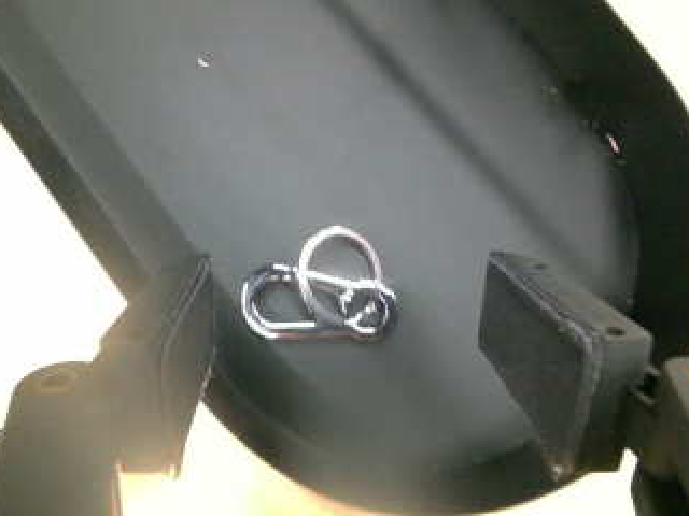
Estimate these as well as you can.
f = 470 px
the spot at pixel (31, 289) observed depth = 144 mm
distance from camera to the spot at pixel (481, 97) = 163 mm
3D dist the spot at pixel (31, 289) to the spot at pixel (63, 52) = 83 mm
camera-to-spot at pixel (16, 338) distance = 142 mm
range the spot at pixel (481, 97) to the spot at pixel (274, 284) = 94 mm
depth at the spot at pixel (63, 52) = 155 mm
